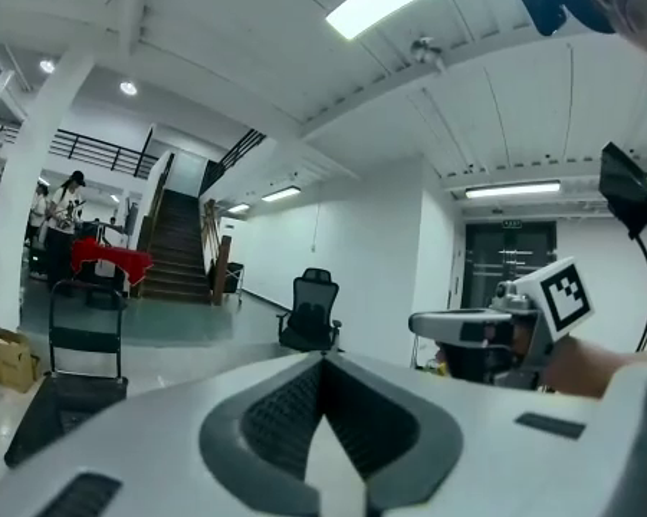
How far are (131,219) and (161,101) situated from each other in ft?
12.591

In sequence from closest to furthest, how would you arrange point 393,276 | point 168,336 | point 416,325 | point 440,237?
point 416,325 → point 168,336 → point 393,276 → point 440,237

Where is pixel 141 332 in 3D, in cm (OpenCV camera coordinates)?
(-180.3, 75.6, 174.1)

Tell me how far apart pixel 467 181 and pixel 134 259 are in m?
4.472

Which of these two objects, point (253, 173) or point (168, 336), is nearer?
point (168, 336)

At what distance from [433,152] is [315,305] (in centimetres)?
238.0

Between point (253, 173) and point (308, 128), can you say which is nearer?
point (308, 128)

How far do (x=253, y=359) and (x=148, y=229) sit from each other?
2553 millimetres

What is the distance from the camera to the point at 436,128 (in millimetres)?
1947

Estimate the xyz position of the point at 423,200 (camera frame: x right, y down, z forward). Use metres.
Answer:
(1.238, -0.716, 2.477)

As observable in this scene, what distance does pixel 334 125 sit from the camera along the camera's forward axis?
78.02 inches

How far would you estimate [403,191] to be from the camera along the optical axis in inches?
103.29

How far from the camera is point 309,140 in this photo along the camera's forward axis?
2338mm

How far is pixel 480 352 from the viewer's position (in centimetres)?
18.3

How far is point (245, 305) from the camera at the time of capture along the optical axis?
4091 millimetres

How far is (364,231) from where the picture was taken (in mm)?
2990

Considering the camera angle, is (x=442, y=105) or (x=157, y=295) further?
(x=157, y=295)

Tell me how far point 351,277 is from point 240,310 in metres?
1.972

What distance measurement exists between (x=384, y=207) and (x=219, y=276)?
9.601ft

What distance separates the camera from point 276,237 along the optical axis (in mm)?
4705

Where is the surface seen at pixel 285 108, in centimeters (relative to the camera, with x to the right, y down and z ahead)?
(-41.9, -163.0, 203.3)

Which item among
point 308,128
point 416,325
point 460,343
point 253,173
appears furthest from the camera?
point 253,173

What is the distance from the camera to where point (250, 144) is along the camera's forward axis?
4.052 m
